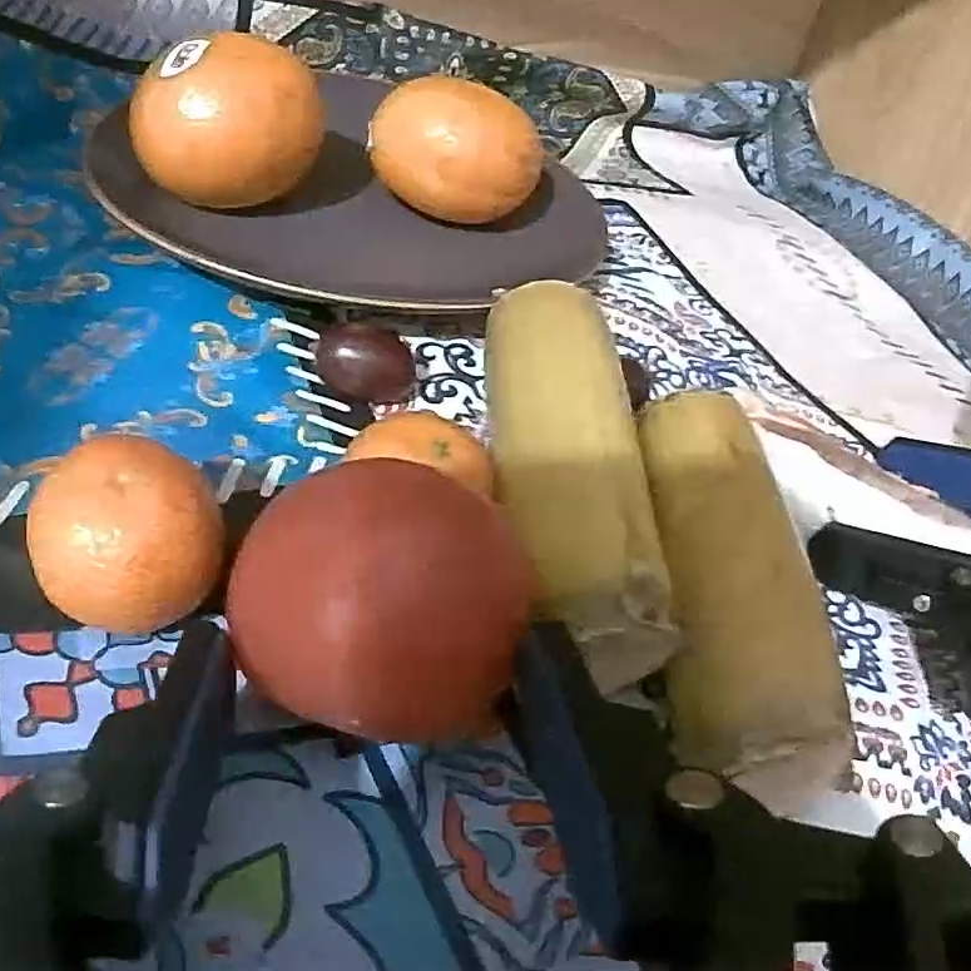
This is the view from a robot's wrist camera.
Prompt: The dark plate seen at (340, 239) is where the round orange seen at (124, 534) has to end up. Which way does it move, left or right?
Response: right

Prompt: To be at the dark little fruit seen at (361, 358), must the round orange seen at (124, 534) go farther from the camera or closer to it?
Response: farther

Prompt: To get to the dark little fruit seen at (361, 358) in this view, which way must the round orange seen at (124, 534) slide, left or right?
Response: right

